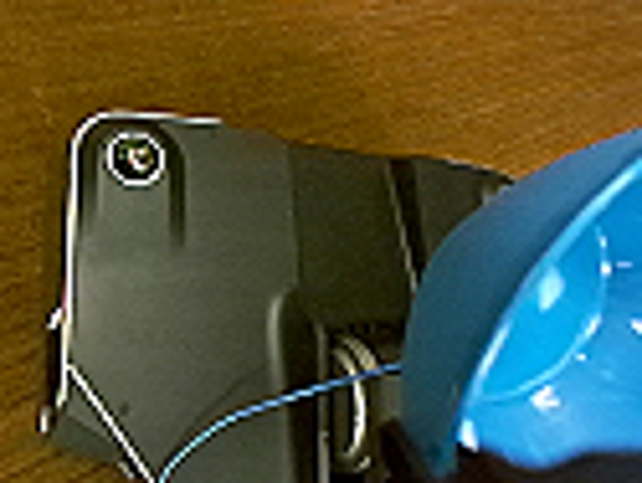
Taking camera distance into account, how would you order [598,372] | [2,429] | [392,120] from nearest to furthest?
1. [598,372]
2. [2,429]
3. [392,120]

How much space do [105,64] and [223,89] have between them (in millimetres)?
193

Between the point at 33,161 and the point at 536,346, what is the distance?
29.33 inches

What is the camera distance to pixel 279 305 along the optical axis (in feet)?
1.620

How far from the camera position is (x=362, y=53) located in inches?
38.78

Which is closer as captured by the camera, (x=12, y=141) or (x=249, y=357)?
(x=249, y=357)

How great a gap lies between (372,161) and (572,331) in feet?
1.665

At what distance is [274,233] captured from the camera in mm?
517

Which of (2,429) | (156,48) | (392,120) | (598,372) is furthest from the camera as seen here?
(392,120)

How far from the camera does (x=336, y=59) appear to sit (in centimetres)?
95.8

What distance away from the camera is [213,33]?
2.774 feet

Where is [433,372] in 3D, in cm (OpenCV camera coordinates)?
(4.1, 4.8, 16.9)

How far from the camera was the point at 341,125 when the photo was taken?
95.4cm

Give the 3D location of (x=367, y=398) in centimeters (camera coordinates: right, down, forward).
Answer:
(4.2, 14.1, 41.8)

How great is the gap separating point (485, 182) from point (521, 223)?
58.6 centimetres

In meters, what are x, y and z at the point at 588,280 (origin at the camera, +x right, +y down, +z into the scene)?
(0.113, 0.016, 0.195)

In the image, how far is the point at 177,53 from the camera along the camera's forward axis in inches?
32.02

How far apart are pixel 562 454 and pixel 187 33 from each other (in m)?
0.851

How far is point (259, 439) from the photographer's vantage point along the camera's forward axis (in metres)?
0.448

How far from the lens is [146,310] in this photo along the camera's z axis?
44.6 centimetres

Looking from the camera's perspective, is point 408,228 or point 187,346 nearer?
point 187,346

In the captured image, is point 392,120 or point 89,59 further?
point 392,120

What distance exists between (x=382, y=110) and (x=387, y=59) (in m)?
0.117
